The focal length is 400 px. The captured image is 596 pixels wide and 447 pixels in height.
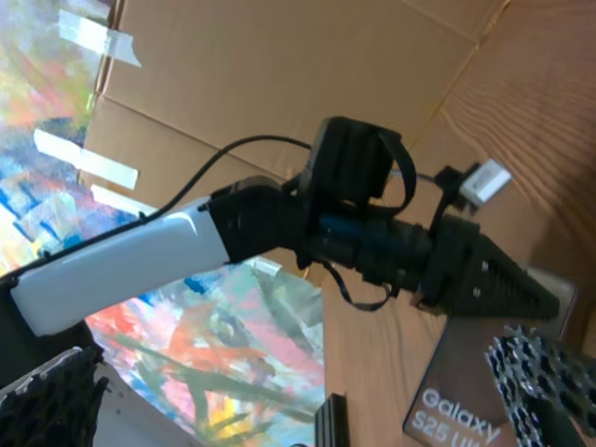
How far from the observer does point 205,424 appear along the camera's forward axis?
1.30 metres

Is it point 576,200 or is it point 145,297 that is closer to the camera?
point 576,200

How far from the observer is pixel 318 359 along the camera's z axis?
1117 mm

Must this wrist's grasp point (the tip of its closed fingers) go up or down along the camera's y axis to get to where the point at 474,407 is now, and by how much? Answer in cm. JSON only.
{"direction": "down", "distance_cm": 10.6}

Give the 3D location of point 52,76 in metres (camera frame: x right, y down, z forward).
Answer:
(-0.506, -0.304, 0.800)

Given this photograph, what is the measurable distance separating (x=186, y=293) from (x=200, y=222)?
77.8 centimetres

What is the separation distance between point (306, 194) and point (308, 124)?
0.48 meters

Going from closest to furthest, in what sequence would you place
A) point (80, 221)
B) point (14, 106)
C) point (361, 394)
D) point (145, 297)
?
point (361, 394) < point (14, 106) < point (80, 221) < point (145, 297)

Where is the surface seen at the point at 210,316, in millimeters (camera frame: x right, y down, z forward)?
(-236, 248, 1073)

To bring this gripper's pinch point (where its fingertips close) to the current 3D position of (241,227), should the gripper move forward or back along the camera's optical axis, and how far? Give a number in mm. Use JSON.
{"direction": "forward", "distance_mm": 226}

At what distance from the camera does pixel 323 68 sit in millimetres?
730

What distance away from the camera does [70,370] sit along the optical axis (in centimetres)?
8.7

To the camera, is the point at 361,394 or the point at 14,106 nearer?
the point at 361,394

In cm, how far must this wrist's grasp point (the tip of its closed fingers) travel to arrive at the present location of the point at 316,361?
108.8

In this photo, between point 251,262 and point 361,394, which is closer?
point 361,394

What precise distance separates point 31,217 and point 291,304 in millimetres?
687

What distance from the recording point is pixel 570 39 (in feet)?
1.56

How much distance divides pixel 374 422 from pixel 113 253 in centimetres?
39.4

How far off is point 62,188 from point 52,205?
6.1 centimetres

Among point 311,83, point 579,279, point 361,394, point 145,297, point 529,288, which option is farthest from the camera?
point 145,297

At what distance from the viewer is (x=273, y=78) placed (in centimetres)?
74.5

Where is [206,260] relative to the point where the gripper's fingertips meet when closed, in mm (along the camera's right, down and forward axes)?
(-70, -5, 230)

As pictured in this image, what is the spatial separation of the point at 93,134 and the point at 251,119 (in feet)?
1.15

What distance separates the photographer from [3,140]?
880 millimetres

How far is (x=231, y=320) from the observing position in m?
1.07

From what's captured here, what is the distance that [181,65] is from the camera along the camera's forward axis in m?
0.75

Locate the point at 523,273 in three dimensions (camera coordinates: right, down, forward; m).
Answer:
(0.172, 0.038, 0.315)
